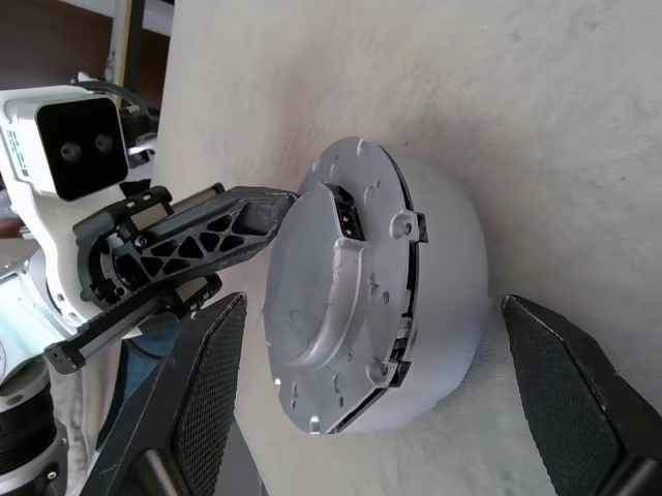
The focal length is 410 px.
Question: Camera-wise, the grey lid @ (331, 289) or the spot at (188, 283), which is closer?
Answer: I'd say the grey lid @ (331, 289).

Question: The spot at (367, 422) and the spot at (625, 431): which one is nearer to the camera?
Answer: It's the spot at (625, 431).

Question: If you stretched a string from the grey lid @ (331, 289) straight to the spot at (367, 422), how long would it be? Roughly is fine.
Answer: My estimate is 3 cm.

